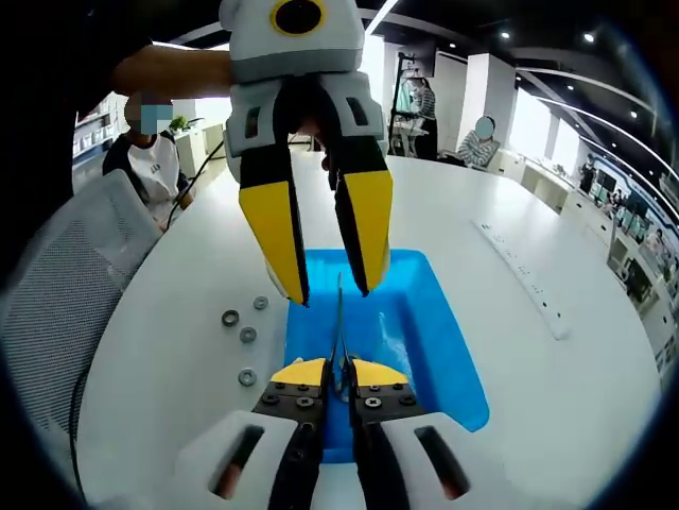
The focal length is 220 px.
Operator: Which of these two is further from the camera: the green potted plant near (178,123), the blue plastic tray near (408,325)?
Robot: The green potted plant lies farther out.
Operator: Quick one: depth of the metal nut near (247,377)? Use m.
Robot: It's 0.153 m away.
